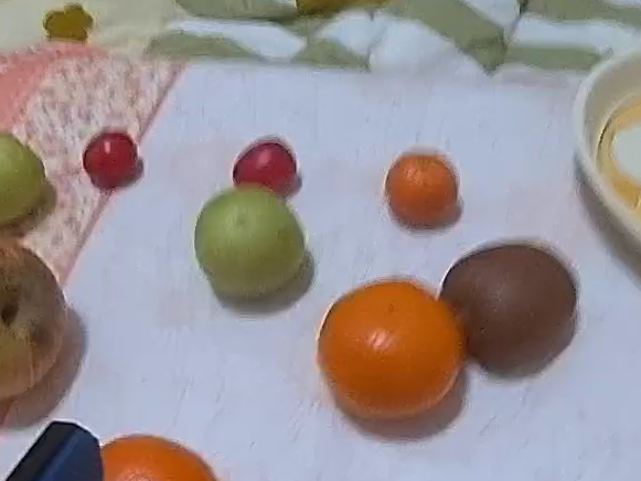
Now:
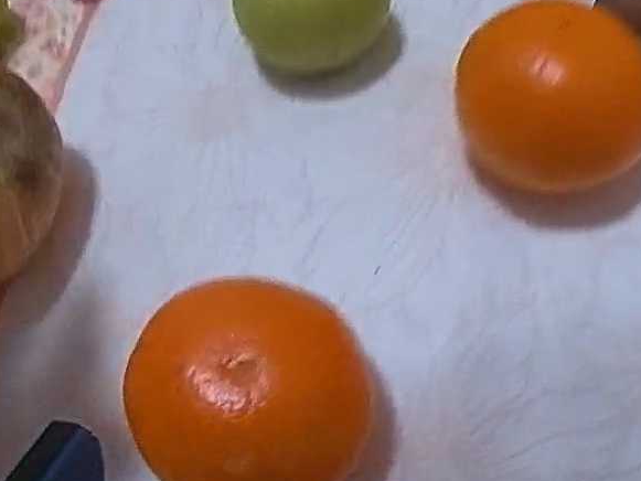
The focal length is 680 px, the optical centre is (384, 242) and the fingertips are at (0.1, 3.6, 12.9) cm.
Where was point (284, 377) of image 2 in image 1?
out of view
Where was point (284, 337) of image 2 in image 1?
[171, 478]
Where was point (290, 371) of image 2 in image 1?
out of view
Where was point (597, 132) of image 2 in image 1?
[409, 381]
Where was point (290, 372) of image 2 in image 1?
out of view
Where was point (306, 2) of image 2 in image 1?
[239, 251]
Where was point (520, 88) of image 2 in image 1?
[356, 348]
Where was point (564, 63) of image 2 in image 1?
[389, 335]
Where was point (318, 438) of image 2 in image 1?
out of view
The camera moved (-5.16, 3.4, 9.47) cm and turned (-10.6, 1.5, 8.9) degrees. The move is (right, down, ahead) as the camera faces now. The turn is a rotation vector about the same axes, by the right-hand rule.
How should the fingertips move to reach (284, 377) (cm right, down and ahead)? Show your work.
In image 1: out of view, so can't triangulate
Depth by eye ≈ 13.8 cm
Right of the camera = (x - centre x) · depth / focal length = (284 - 384) · 13.8 / 680 = -2.0 cm
Down from the camera = (y - centre y) · depth / focal length = (377 - 242) · 13.8 / 680 = 2.7 cm
Offset = (right, down, depth) - fingertips = (-2.0, 2.7, 13.8) - (0.1, 3.6, 12.9) = (-2.1, -0.9, 0.9) cm
Would the fingertips close on that exact spot? maybe
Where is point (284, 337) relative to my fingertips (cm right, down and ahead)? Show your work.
In image 1: (171, 478)
Lens distortion: too large to triangulate
Depth by eye ≈ 14.2 cm
Right of the camera = (x - centre x) · depth / focal length = (284 - 384) · 14.2 / 680 = -2.1 cm
Down from the camera = (y - centre y) · depth / focal length = (337 - 242) · 14.2 / 680 = 2.0 cm
Offset = (right, down, depth) - fingertips = (-2.1, 2.0, 14.2) - (0.1, 3.6, 12.9) = (-2.2, -1.6, 1.3) cm
Would the fingertips close on that exact spot? no
